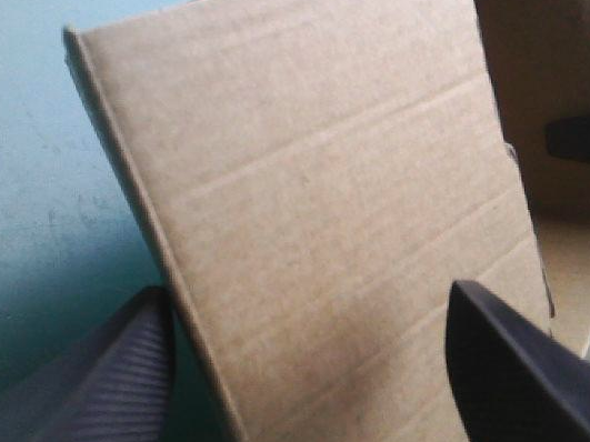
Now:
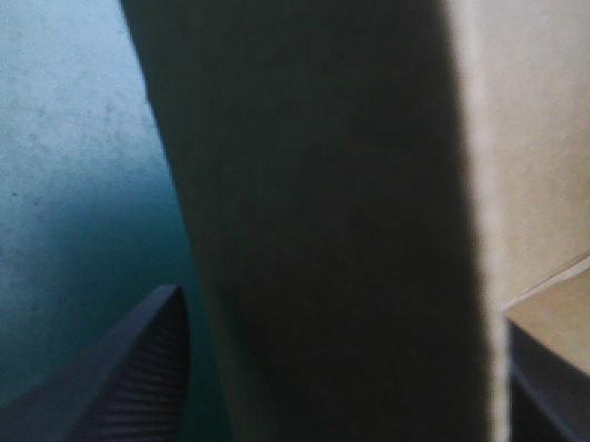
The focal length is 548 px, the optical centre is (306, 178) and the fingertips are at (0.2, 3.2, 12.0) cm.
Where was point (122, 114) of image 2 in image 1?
[64, 218]
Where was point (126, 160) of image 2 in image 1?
[76, 258]
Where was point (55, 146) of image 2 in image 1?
[12, 260]
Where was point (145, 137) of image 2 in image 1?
[87, 233]
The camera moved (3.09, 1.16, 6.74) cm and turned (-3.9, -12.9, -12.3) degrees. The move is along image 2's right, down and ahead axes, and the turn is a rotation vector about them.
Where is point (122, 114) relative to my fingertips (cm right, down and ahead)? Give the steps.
In image 1: (64, 218)
Lens distortion: small
With the camera's turn undone = (64, 218) rotated by (3.9, 12.9, 12.3) degrees = (201, 143)
Disparity in x = 201 - 122 = 79 px
Pixels from centre = 201 - 306 = -105 px
Depth = (focal length × move right - pixels from centre × move ahead) / disparity = (548 × 3.09 - (-105) × 6.74) / 79 = (1693.32 - (-707.7)) / 79 = 2401.02 / 79 = 30.4 cm
Right of the camera = (x - centre x) × depth / focal length = (122 - 306) × 30.4 / 548 = -10.2 cm
Down from the camera = (y - centre y) × depth / focal length = (114 - 178) × 30.4 / 548 = -3.6 cm
From the fingertips = (right, down, depth) - fingertips = (-10.2, -3.6, 30.4) - (0.2, 3.2, 12.0) = (-10.4, -6.8, 18.4) cm
Would the fingertips close on that exact spot? no
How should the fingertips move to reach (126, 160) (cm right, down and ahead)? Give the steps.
In image 1: (76, 258)
Lens distortion: small
With the camera's turn undone = (76, 258) rotated by (3.9, 12.9, 12.3) degrees = (204, 182)
Disparity in x = 204 - 126 = 78 px
Pixels from centre = 204 - 306 = -102 px
Depth = (focal length × move right - pixels from centre × move ahead) / disparity = (548 × 3.09 - (-102) × 6.74) / 78 = (1693.32 - (-687.48)) / 78 = 2380.8 / 78 = 30.5 cm
Right of the camera = (x - centre x) × depth / focal length = (126 - 306) × 30.5 / 548 = -10.0 cm
Down from the camera = (y - centre y) × depth / focal length = (160 - 178) × 30.5 / 548 = -1.0 cm
From the fingertips = (right, down, depth) - fingertips = (-10.0, -1.0, 30.5) - (0.2, 3.2, 12.0) = (-10.2, -4.2, 18.5) cm
Would the fingertips close on that exact spot? no
